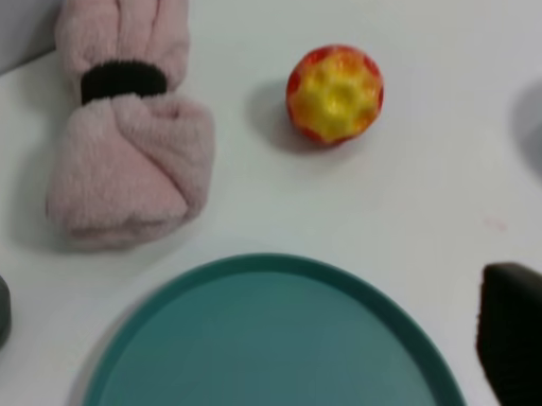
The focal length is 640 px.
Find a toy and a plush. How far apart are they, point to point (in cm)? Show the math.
Toy: at (335, 85), depth ≈ 42.8 cm
Plush: at (133, 168), depth ≈ 38.4 cm
Difference in the image plane ≈ 14.0 cm
Depth difference = 42.8 − 38.4 = 4.4 cm
Distance = √(difference in the image plane² + depth difference²) = √(14.0² + 4.4²) = 14.7 cm
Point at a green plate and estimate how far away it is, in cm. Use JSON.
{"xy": [256, 329], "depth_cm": 38.5}
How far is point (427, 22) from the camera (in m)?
0.550
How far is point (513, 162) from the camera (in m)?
0.478
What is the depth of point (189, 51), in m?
0.516
